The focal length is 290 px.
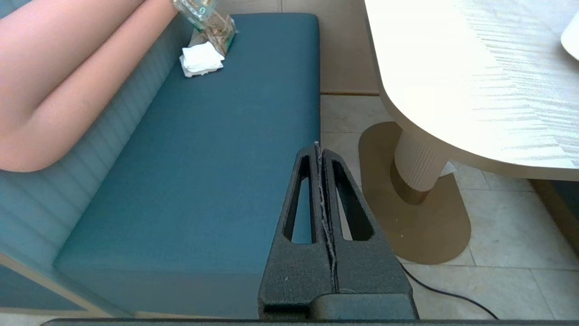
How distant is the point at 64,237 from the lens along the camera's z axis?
63.8cm

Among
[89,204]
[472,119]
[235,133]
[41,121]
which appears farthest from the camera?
[235,133]

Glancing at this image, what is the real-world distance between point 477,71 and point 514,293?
932 millimetres

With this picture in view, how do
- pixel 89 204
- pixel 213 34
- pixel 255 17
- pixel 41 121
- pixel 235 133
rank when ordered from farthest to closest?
pixel 255 17
pixel 213 34
pixel 235 133
pixel 89 204
pixel 41 121

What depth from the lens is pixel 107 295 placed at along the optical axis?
732 millimetres

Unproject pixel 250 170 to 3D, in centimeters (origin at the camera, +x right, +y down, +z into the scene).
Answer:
(-10.4, 1.2, 73.4)

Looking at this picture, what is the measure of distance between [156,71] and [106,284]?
0.680 m

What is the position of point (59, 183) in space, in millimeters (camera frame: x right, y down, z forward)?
(-496, 38, 613)

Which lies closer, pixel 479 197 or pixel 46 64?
pixel 46 64

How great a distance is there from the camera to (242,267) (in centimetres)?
57.9

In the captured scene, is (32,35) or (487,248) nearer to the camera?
(32,35)

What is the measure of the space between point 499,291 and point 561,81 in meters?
0.863

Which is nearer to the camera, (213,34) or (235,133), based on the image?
(235,133)

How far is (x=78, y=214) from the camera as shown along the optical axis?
663mm

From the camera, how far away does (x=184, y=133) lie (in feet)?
2.755

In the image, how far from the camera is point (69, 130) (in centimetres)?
57.0

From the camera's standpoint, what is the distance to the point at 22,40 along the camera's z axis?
0.504 metres

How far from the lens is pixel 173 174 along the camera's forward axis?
0.736 meters

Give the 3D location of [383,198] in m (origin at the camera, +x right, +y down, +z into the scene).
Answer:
(0.388, 0.137, 1.233)

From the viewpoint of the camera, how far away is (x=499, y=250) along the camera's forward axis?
1.098m

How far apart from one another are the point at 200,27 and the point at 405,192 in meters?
1.004

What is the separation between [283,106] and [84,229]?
1.988ft

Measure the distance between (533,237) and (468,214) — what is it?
238mm
